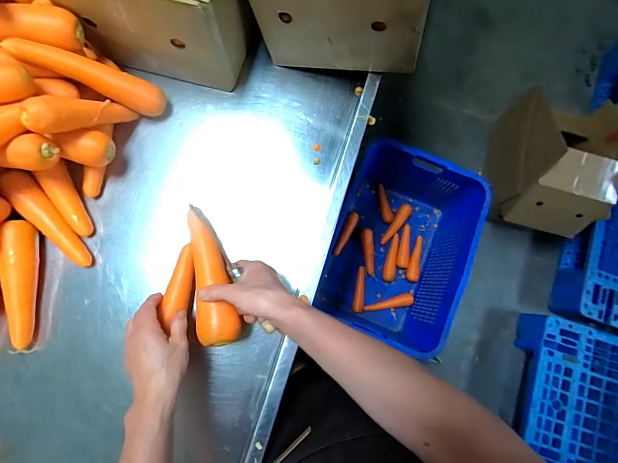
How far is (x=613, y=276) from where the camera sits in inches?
52.68

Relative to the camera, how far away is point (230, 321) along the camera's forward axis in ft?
1.442

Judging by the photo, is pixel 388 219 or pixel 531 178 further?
pixel 388 219

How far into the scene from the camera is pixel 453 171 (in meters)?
1.126

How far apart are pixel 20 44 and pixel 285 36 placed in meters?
0.354

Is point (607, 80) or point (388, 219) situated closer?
point (388, 219)

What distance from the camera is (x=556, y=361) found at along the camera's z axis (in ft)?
3.980

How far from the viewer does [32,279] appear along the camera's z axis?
504mm

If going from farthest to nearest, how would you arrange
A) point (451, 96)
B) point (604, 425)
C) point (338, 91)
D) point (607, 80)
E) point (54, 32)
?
point (607, 80)
point (451, 96)
point (604, 425)
point (338, 91)
point (54, 32)

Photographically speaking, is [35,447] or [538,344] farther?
[538,344]

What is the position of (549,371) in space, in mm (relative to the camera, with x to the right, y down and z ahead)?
(863, 504, 1211)

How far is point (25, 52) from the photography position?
44.4 cm

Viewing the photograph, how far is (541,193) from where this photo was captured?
111.3cm

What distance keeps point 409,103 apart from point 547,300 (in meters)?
1.083

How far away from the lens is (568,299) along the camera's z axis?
137.9cm

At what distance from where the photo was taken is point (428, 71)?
161.9 centimetres

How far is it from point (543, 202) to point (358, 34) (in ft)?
3.234

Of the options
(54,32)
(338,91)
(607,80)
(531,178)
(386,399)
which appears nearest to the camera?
(386,399)

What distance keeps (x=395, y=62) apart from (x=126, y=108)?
428mm

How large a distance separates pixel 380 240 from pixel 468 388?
662 millimetres

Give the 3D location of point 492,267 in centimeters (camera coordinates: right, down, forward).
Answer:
(73.1, 14.4, 134.6)

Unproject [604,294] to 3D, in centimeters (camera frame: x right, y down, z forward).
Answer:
(115.5, 24.4, 131.5)

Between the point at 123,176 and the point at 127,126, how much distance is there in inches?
3.43
